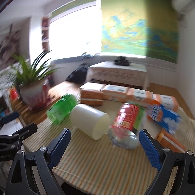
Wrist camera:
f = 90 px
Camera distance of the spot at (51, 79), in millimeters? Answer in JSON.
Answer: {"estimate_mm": 2584}
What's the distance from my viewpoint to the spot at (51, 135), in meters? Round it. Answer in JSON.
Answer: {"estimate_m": 0.25}
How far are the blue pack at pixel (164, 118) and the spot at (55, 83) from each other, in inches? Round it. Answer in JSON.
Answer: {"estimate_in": 118}
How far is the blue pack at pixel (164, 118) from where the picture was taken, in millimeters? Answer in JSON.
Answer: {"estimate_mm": 223}
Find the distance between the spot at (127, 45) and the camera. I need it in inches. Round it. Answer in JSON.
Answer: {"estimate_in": 56}
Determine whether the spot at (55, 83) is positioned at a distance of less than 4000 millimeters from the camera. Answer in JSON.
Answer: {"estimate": true}
